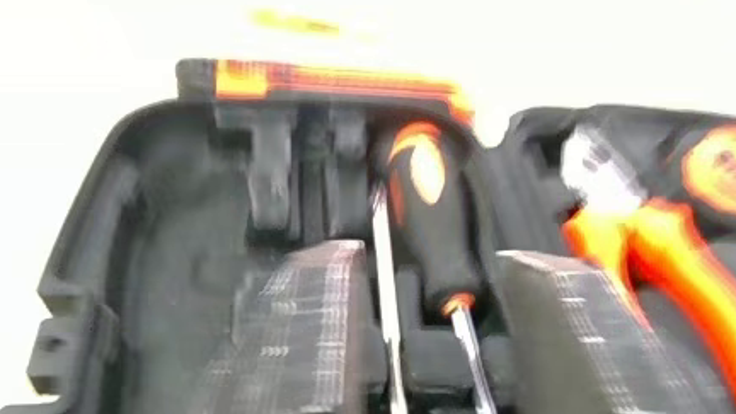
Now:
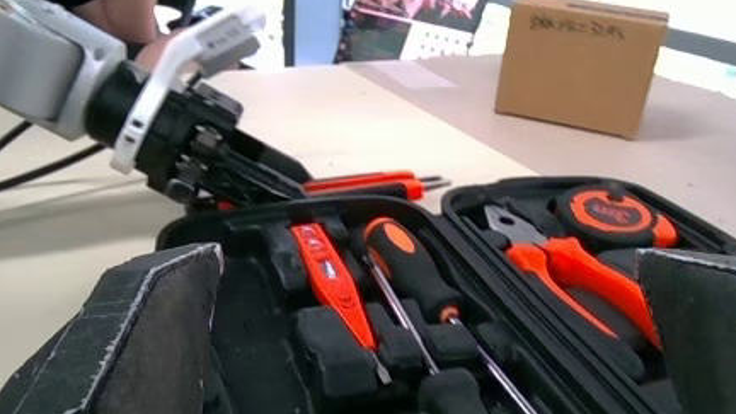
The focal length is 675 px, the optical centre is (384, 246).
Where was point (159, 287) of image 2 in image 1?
on the gripper
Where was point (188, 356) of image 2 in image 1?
on the gripper
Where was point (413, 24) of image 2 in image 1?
out of view
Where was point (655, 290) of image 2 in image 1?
on the gripper
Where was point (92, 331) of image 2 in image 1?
on the gripper
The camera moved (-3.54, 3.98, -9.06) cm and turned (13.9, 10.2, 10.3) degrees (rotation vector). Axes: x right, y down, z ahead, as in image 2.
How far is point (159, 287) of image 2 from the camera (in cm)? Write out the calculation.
In image 1: it moves with the camera, so can't triangulate
Estimated depth: about 7.6 cm
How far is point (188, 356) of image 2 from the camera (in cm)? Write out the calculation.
In image 1: it moves with the camera, so can't triangulate
Estimated depth: about 8.4 cm
